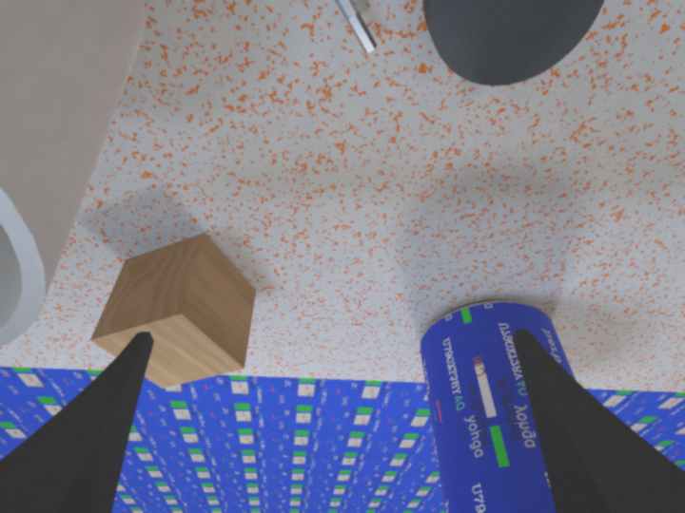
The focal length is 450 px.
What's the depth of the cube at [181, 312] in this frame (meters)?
0.149 meters
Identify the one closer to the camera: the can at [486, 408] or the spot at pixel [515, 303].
the can at [486, 408]
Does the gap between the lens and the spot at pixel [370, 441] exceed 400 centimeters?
no
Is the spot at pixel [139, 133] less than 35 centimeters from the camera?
yes
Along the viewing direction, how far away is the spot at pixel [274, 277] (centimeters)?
19.6 centimeters
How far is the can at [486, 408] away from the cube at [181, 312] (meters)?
0.120 meters
